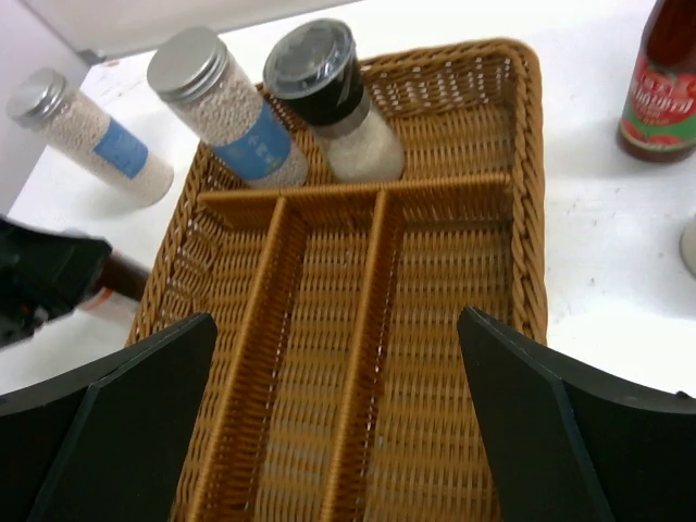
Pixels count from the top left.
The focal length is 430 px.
(1) does the spot at pixel (646,221) sit closer to the lens than the spot at pixel (579,102) does
Reply YES or NO.
Solution: YES
(2) Need depth of the spot at pixel (563,298) from the camera. A rough figure will do. Answer in a sentence.
Solution: The estimated depth of the spot at pixel (563,298) from the camera is 28 centimetres.
(3) Can you tell me which is farther away, the spot at pixel (318,140) or the spot at pixel (122,454)? Answer in a sentence.
Solution: When the spot at pixel (318,140) and the spot at pixel (122,454) are compared by camera distance, the farther is the spot at pixel (318,140).
(4) Estimate how far from the lens the spot at pixel (574,38) is. A rough figure will do. Answer in a sentence.
Solution: The spot at pixel (574,38) sits 37 centimetres from the camera.
(5) How far does the spot at pixel (83,162) lie from the point of view of this shot? A rough figure will do. Answer in a sentence.
Solution: The spot at pixel (83,162) has a depth from the camera of 42 centimetres.
